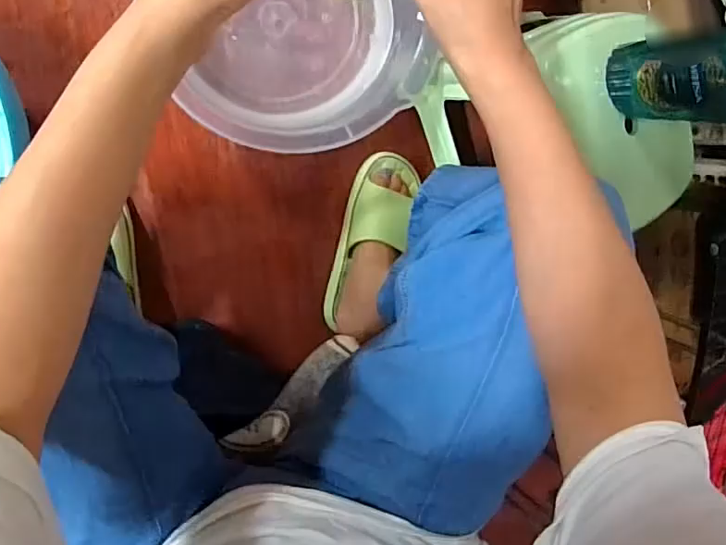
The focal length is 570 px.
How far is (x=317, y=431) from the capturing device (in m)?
0.518

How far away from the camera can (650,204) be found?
611 millimetres

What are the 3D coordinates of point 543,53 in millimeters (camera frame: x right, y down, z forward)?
(191, -215, 530)

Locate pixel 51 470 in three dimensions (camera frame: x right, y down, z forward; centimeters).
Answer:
(-19.5, 13.6, 31.5)

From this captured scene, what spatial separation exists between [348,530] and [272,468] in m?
0.128

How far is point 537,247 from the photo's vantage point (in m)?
0.303

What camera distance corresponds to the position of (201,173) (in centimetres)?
70.5

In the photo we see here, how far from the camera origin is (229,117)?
0.600m

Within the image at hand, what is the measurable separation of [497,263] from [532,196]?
81 millimetres

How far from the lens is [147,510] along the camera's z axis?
0.388m

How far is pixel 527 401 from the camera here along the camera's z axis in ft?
1.289

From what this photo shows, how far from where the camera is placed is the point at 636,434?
26.2cm

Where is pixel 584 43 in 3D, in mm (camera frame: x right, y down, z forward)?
(239, -227, 527)

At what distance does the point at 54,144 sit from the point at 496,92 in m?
0.217

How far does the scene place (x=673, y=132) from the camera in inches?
23.56
